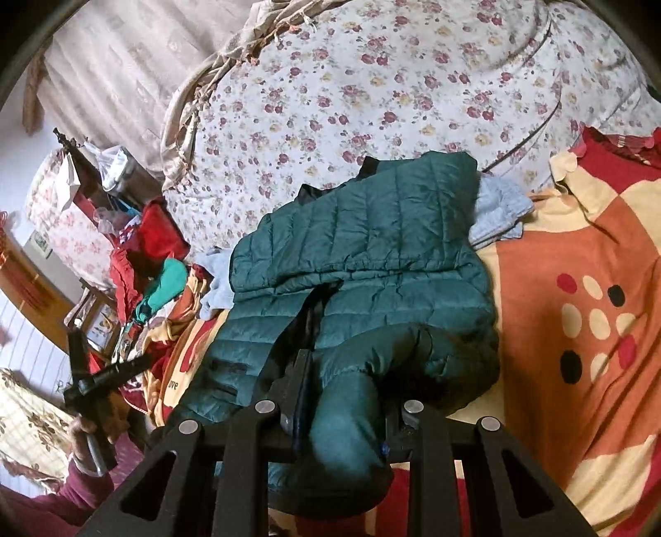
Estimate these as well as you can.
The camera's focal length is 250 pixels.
depth reading for the green quilted jacket at <372, 256>: 29.3 cm
farther object (the floral bedcover at <372, 82> | the pale blue cloth at <498, 210>): the floral bedcover
real distance the floral bedcover at <372, 82> to the pale blue cloth at <498, 210>: 33.5 cm
nearest to cam (the surface at <499, 170>|the surface at <127, 215>): the surface at <499, 170>
measured depth of the surface at <370, 364>: 9.8 cm
distance from camera to the surface at <407, 417>: 7.6 cm
lens-to-surface at <256, 96> distance: 45.2 cm
